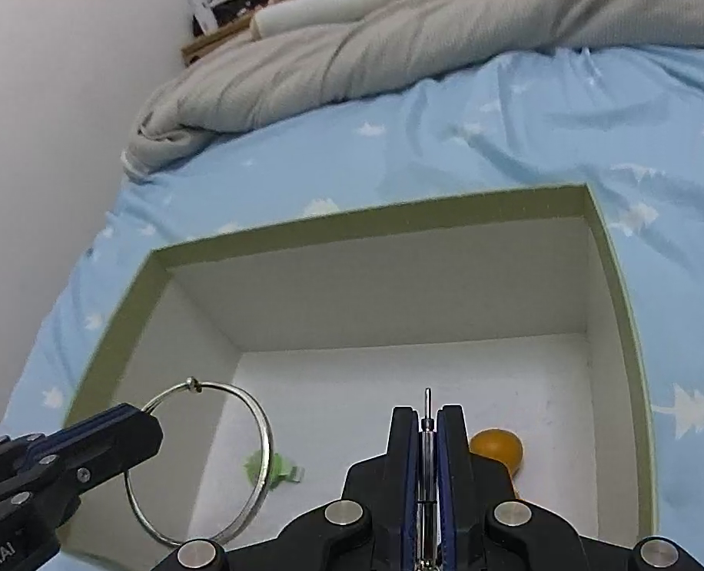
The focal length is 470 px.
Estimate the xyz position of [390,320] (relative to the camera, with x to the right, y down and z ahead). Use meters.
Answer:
(0.021, 0.020, 0.264)

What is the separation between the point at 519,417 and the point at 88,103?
129.5 cm

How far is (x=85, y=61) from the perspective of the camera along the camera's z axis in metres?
1.038

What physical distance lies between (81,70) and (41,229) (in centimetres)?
44.2

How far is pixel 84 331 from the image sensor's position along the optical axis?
458mm

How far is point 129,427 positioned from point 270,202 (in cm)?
33.7

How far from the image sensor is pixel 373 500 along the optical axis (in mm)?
83

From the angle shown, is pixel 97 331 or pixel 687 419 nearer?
pixel 687 419

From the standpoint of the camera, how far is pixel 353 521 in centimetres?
7.4

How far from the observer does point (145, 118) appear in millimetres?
641

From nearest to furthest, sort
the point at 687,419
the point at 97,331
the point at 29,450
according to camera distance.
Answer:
the point at 29,450, the point at 687,419, the point at 97,331

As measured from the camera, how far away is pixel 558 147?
0.347 m

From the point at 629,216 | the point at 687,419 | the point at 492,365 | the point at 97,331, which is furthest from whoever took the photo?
the point at 97,331

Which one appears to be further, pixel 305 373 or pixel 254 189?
pixel 254 189

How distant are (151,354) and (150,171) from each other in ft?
1.596

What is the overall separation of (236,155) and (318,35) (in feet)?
0.797

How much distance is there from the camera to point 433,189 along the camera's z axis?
1.216 feet

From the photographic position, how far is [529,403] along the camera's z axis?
0.228m

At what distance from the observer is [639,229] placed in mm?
267

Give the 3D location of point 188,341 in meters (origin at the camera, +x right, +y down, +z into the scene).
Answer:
(-0.103, 0.034, 0.284)

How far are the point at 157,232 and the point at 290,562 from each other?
1.709ft

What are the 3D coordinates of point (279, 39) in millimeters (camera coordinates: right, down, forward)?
(-123, -377, 655)

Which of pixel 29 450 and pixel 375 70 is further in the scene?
pixel 375 70
